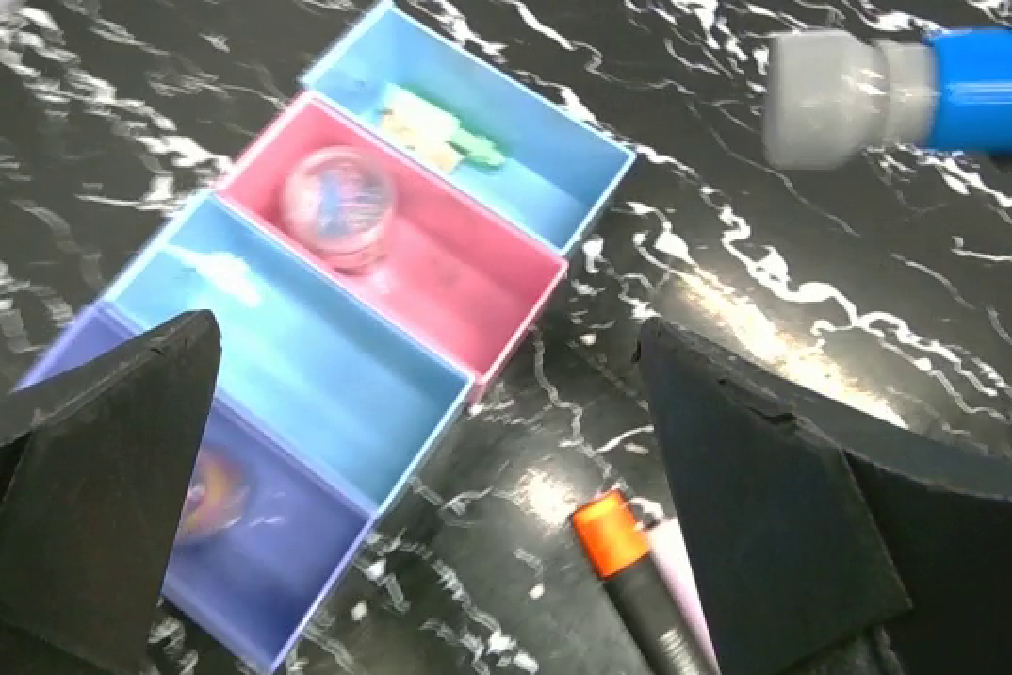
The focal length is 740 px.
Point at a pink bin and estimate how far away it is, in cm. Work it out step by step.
Position in the image: (460, 279)
Opposite edges: (260, 136), (523, 333)
Span in pixels = √((523 - 260)² + (333 - 136)²) = 329 px
Real span ≈ 18.0 cm
Depth = focal length × real span / span in pixels = 740 × 18.0 / 329 = 40.5 cm
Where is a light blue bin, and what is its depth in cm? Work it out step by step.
Position in the image: (560, 176)
Opposite edges: (339, 40), (603, 207)
Span in pixels = √((603 - 339)² + (207 - 40)²) = 312 px
Real span ≈ 18.1 cm
Depth = focal length × real span / span in pixels = 740 × 18.1 / 312 = 42.9 cm
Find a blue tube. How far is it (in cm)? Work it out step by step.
Position in the image: (988, 68)
Opposite edges: (981, 31), (981, 149)
Span in pixels = 149 - 31 = 118 px
Real span ≈ 2.6 cm
Depth = focal length × real span / span in pixels = 740 × 2.6 / 118 = 16.3 cm
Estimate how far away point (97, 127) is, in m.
0.471
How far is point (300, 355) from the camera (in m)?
0.412
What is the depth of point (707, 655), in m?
0.353
